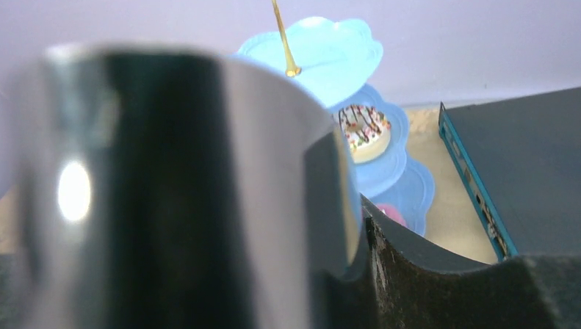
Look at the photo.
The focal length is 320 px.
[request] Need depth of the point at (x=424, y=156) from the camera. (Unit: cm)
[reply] around 44.4 cm
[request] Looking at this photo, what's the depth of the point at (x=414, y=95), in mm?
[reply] around 533 mm
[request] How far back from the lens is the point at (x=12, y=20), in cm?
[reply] around 54.3 cm
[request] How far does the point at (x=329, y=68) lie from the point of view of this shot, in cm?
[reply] around 27.8 cm
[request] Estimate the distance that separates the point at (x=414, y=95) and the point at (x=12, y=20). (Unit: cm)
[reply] around 68.1 cm
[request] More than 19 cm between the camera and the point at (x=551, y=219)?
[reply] yes
